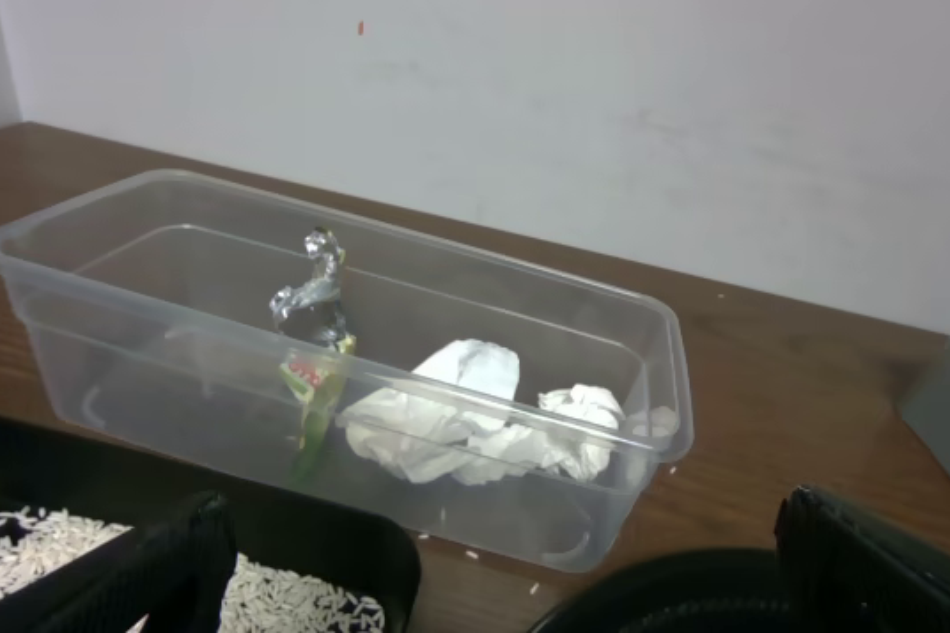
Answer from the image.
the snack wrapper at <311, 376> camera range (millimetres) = 234
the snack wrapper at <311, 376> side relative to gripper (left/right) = left
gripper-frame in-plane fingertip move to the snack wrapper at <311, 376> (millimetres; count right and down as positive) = -80, 53
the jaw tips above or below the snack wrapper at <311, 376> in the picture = below
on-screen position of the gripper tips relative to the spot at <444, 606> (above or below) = above
